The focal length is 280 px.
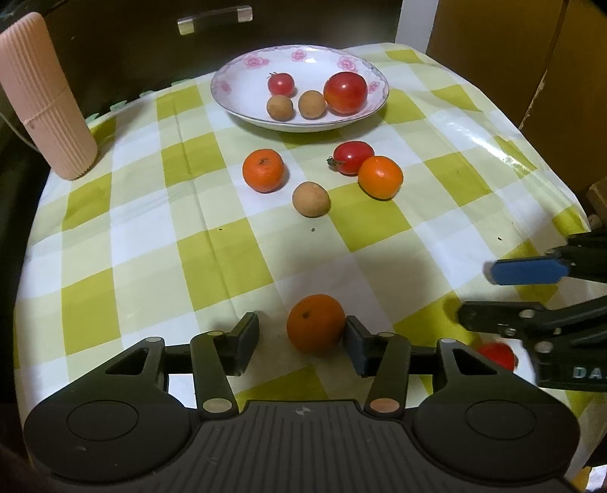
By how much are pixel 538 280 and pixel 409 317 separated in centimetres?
9.4

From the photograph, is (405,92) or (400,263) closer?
(400,263)

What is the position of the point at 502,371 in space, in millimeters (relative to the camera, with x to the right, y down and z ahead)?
(59, 33, 64)

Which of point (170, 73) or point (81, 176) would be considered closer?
point (81, 176)

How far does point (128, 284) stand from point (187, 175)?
0.106 m

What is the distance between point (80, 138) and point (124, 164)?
6.0cm

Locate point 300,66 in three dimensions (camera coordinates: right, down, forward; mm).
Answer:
(-2, -239, 299)

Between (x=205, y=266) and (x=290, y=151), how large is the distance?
0.420 ft

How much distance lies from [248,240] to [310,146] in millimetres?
111

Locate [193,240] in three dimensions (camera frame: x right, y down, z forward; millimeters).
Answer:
(-79, -13, 197)

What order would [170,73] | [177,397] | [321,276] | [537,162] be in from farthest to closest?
1. [170,73]
2. [537,162]
3. [321,276]
4. [177,397]

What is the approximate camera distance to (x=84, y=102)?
0.849 ft

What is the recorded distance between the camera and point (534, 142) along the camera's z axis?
522 mm

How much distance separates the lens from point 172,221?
204 mm

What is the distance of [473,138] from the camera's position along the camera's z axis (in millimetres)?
258

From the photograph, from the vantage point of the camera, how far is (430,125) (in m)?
0.270

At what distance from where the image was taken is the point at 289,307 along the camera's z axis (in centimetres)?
17.7

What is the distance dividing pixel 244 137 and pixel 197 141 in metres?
0.047

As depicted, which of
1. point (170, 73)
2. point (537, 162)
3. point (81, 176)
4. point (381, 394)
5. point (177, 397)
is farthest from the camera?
point (170, 73)

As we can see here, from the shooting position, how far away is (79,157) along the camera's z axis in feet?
0.689

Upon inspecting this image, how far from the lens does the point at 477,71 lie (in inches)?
23.57

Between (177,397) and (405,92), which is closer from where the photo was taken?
(177,397)

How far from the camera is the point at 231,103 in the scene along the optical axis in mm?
251
